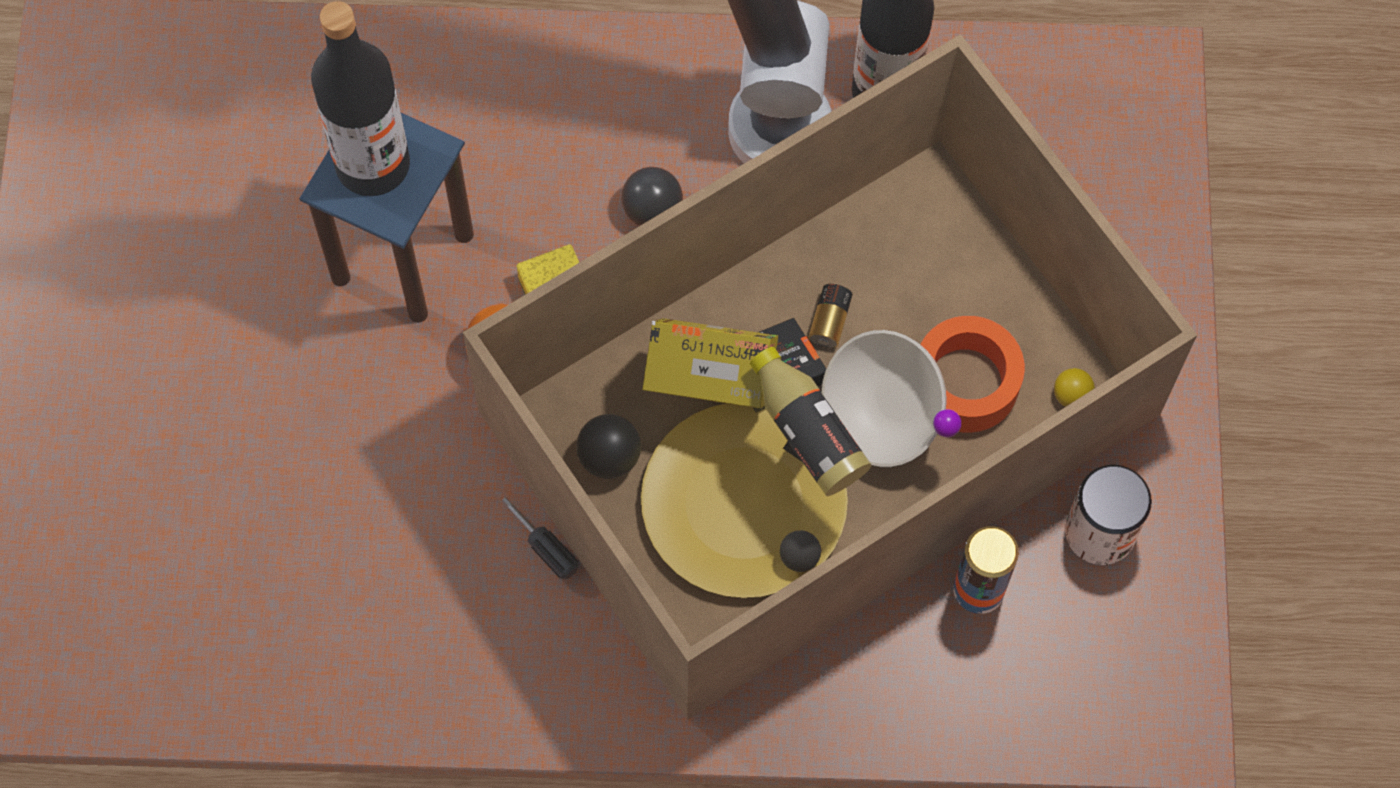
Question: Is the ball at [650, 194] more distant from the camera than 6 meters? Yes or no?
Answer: no

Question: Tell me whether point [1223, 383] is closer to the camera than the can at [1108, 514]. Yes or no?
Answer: no

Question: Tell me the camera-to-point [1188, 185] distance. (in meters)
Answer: 2.97

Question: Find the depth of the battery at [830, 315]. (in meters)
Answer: 2.87

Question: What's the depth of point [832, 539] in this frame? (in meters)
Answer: 2.80

